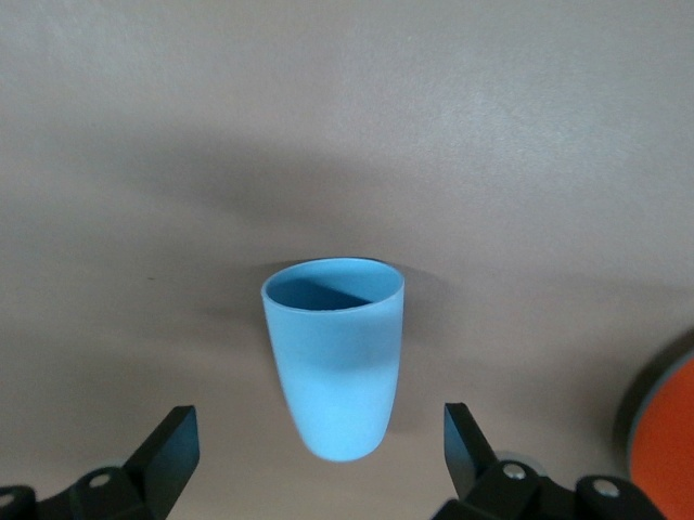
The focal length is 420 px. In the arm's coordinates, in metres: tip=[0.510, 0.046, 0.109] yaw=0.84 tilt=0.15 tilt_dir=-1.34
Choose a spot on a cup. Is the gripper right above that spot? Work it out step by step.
Cup: at (337, 367)
Spot straight below the gripper: (336, 354)
Error right in the image ≈ 0.000 m
Error up in the image ≈ -0.009 m
Image right, in the arm's axes = (cos(yaw), sin(yaw)) = (cos(0.84), sin(0.84)) = (0.667, 0.745)
Image up, in the arm's axes = (-sin(yaw), cos(yaw)) = (-0.745, 0.667)
Move = error right × image right + error up × image up = 0.000 × (0.667, 0.745) + (-0.009) × (-0.745, 0.667) = (0.007, -0.006) m
Goal = tip + move = (0.510, 0.046) + (0.007, -0.006) = (0.517, 0.040) m
Distance to move = √(0.007² + (-0.006)²) = 0.009 m
Lined up (within 0.02 m)? 0.009 < 0.02, so yes
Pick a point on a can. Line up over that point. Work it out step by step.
Can: at (665, 440)
Spot straight below the gripper: (336, 354)
Error right in the image ≈ 0.187 m
Error up in the image ≈ -0.063 m
Image right, in the arm's axes = (cos(yaw), sin(yaw)) = (cos(0.84), sin(0.84)) = (0.667, 0.745)
Image up, in the arm's axes = (-sin(yaw), cos(yaw)) = (-0.745, 0.667)
Move = error right × image right + error up × image up = 0.187 × (0.667, 0.745) + (-0.063) × (-0.745, 0.667) = (0.172, 0.097) m
Goal = tip + move = (0.510, 0.046) + (0.172, 0.097) = (0.682, 0.143) m
Distance to move = √(0.172² + 0.097²) = 0.197 m
Lined up before moving (within 0.02 m)? 0.197 ≥ 0.02, so no
